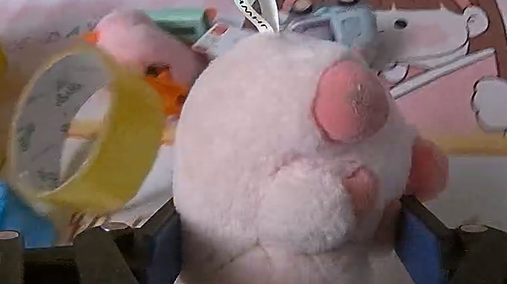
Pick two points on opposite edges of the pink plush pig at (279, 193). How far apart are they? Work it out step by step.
Physical size ≈ 5.7 cm
Opposite edges: (174, 184), (397, 203)
Apparent size = √((397 − 174)² + (203 − 184)²) = 224 px
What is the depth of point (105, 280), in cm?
7.5
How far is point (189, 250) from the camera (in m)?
0.12
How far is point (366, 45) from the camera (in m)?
0.31
